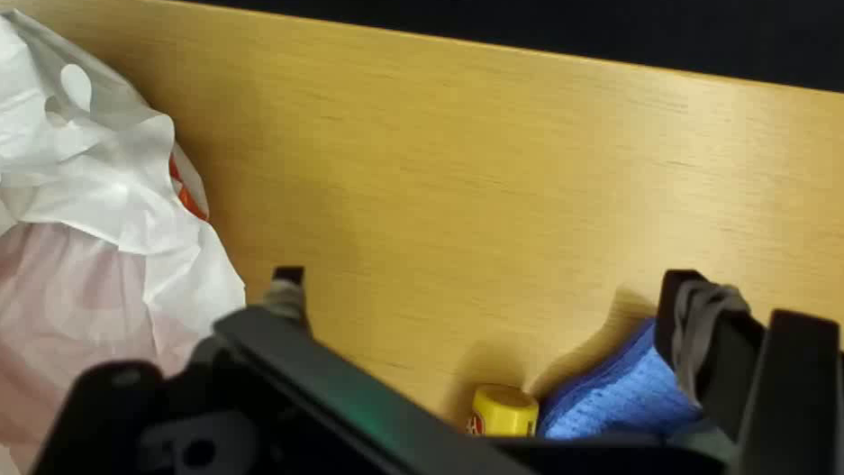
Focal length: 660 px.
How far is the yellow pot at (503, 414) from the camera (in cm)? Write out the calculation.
Real span: about 3.8 cm
Edge pixels: (471, 407), (537, 415)
Span in the image = sqrt((537 - 471)^2 + (415 - 407)^2) = 66 px
Depth = focal length * real span / span in the image = 660 * 3.8 / 66 = 38.0 cm
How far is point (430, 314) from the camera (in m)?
0.41
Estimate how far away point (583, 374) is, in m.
0.41
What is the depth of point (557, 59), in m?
0.38
